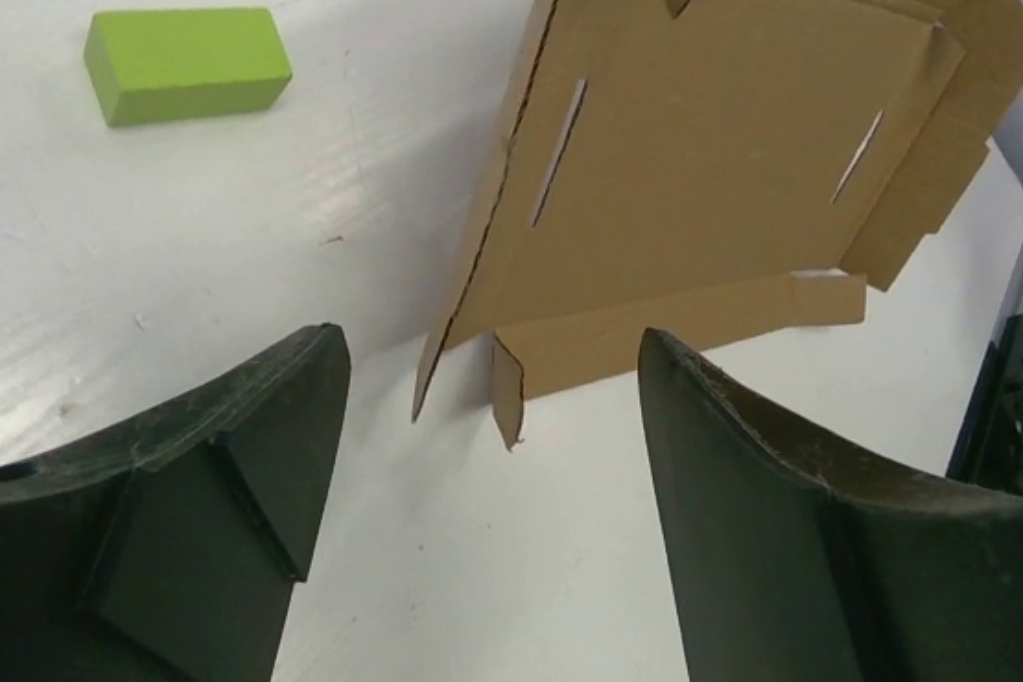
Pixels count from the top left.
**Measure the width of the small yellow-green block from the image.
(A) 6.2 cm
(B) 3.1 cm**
B

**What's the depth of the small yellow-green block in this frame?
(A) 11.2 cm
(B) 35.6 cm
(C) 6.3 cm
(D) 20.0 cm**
D

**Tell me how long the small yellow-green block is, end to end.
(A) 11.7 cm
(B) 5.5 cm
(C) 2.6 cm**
B

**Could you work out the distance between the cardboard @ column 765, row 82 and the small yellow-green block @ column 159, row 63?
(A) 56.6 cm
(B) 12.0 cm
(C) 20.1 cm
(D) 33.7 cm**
C

